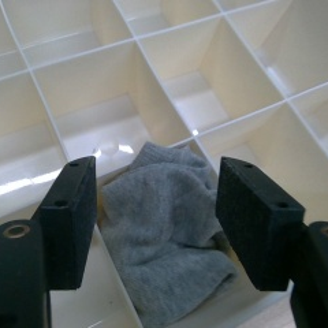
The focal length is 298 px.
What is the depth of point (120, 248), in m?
0.12
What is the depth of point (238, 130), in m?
0.16
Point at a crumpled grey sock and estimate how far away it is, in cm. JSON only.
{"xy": [168, 226], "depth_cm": 12.3}
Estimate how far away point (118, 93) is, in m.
0.19
